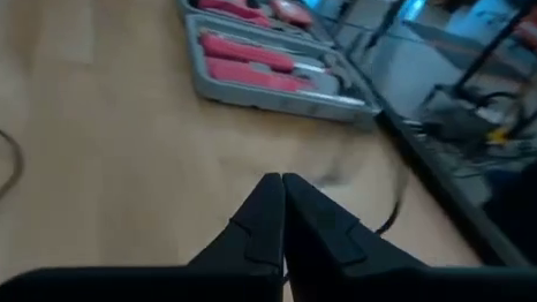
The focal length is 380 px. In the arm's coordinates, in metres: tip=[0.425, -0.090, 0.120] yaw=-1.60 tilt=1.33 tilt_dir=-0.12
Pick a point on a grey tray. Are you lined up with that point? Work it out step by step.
Grey tray: pixel (305, 105)
Going straight down, the gripper lands: below the image
Offset right in the image ≈ 0.085 m
Offset up in the image ≈ 0.228 m
Image right, in the arm's axes = (cos(yaw), sin(yaw)) = (cos(-1.60), sin(-1.60)) = (-0.029, -1.000)
Image up, in the arm's axes = (-sin(yaw), cos(yaw)) = (1.000, -0.029)
Move = offset right × image right + offset up × image up = 0.085 × (-0.029, -1.000) + 0.228 × (1.000, -0.029) = (0.226, -0.092) m
Goal = tip + move = (0.425, -0.090) + (0.226, -0.092) = (0.651, -0.182) m
Distance to move = √(0.226² + (-0.092)²) = 0.244 m
Lined up (within 0.02 m)? 0.244 ≥ 0.02, so no
